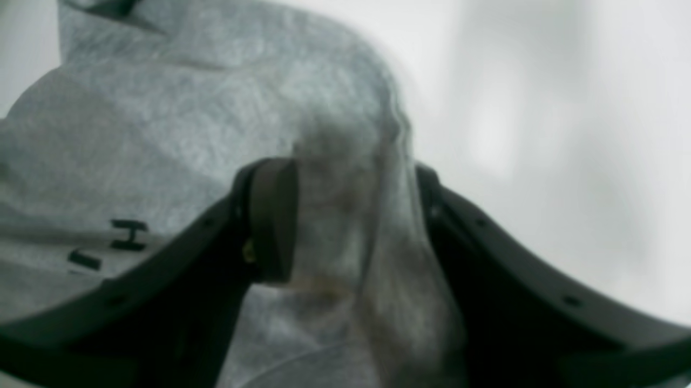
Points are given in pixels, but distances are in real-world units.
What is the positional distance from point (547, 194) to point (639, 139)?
0.089 feet

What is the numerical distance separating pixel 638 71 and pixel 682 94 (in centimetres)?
1.2

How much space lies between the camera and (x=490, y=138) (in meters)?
0.10

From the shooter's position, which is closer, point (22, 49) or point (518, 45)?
point (518, 45)

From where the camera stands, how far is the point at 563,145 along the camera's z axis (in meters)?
0.09

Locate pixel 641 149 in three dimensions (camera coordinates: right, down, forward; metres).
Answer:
(0.081, -0.012, 0.080)

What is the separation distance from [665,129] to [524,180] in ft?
0.12

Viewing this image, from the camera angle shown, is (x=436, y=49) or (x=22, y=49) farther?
(x=22, y=49)

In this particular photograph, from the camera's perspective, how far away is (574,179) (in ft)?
0.28

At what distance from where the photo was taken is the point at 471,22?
0.10 meters

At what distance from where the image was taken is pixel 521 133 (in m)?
0.09

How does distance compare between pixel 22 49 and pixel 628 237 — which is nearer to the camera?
pixel 628 237

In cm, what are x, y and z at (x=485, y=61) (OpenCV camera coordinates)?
(4.6, -4.4, 9.8)

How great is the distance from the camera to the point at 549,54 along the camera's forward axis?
0.09 metres

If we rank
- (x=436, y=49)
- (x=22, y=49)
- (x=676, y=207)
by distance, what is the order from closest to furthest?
(x=676, y=207) → (x=436, y=49) → (x=22, y=49)

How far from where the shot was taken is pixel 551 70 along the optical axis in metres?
0.09

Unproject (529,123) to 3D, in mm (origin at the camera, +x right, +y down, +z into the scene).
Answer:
(57, -22, 91)

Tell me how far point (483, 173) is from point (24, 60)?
1.108ft

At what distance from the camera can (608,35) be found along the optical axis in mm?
86

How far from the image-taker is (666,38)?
81mm

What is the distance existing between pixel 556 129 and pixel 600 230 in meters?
0.03

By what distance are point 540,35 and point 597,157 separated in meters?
0.04

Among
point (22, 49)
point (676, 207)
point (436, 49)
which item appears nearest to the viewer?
point (676, 207)
